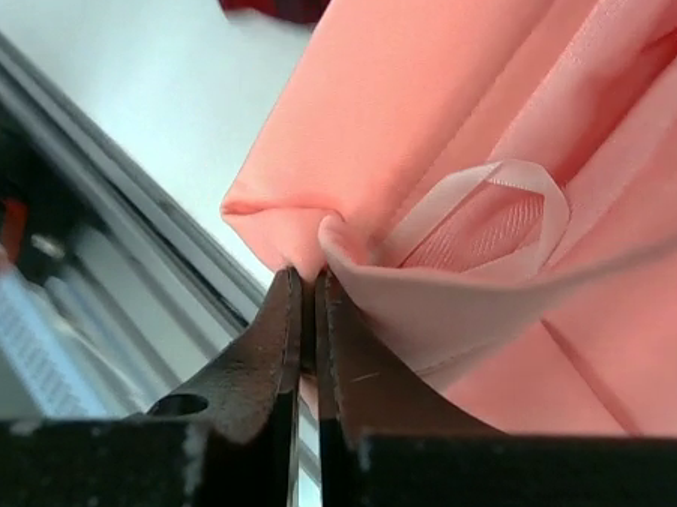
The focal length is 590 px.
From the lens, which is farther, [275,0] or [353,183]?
[275,0]

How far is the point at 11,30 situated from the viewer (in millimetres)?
477

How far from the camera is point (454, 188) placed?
176mm

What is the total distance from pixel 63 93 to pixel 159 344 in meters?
0.221

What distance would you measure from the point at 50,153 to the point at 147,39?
0.355 ft

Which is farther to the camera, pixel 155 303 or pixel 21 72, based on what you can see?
pixel 21 72

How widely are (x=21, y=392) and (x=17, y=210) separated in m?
0.128

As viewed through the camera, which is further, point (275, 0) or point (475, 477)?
point (275, 0)

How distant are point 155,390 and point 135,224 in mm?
111

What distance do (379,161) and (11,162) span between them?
318mm

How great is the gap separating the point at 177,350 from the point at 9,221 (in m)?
0.165

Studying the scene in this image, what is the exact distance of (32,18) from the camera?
0.467 meters

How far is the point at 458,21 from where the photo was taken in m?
0.168

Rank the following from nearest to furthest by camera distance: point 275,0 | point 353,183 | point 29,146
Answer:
1. point 353,183
2. point 275,0
3. point 29,146

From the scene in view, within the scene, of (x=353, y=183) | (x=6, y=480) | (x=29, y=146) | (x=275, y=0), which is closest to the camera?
(x=6, y=480)

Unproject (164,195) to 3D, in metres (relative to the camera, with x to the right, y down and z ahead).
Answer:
(-0.112, -0.039, 0.365)

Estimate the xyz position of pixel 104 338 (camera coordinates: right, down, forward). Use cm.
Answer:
(-14.9, 5.2, 35.8)

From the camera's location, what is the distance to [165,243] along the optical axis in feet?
1.179

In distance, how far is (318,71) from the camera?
168 millimetres

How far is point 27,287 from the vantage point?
0.398 metres

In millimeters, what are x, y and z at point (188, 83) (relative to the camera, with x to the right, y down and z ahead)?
(-100, -113, 380)

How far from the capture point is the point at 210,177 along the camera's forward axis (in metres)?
0.359

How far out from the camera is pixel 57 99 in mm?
433
